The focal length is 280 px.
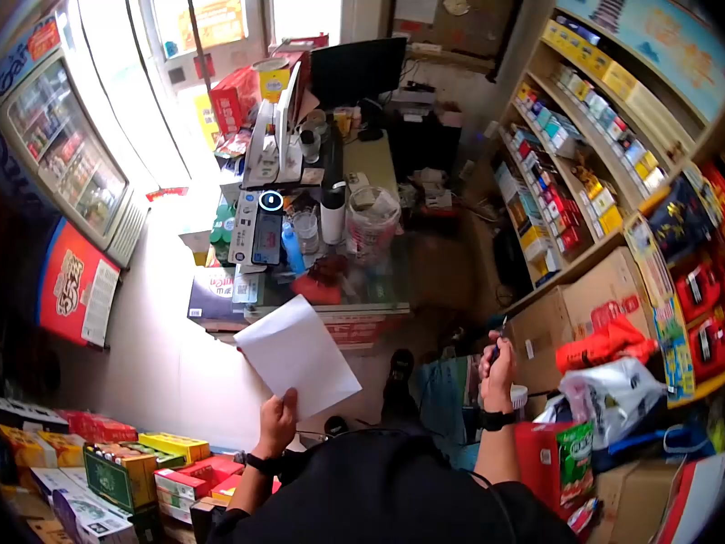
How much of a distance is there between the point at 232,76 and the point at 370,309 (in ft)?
4.086

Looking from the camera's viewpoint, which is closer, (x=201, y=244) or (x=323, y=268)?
(x=323, y=268)

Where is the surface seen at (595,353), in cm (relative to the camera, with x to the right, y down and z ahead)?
(60.8, 21.3, 51.3)

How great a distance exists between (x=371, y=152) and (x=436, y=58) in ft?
2.359

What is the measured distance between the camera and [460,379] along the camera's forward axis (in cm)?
103.3

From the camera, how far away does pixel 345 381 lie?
1.572ft

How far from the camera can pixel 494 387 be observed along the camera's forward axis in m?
0.459

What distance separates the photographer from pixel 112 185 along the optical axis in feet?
4.891

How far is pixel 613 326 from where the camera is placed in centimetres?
45.7

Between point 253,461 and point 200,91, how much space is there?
188.0 centimetres

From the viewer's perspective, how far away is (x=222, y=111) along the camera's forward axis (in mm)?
1085

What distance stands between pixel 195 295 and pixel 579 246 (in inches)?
58.96

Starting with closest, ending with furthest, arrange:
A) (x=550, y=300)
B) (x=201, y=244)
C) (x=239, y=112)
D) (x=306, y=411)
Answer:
(x=306, y=411) < (x=550, y=300) < (x=239, y=112) < (x=201, y=244)

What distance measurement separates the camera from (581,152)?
2.337ft

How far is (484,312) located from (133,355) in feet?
8.155

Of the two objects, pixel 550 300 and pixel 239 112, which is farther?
pixel 239 112

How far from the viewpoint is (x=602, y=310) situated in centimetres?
54.1

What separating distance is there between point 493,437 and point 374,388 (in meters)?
1.139

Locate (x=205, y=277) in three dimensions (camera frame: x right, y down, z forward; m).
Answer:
(-0.678, 0.025, 1.071)

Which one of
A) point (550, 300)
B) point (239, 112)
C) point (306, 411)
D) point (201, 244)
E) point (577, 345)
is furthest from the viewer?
point (201, 244)

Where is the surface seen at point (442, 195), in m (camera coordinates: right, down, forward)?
(0.533, -0.505, 1.749)

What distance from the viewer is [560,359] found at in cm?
61.6

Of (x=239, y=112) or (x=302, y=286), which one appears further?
(x=239, y=112)
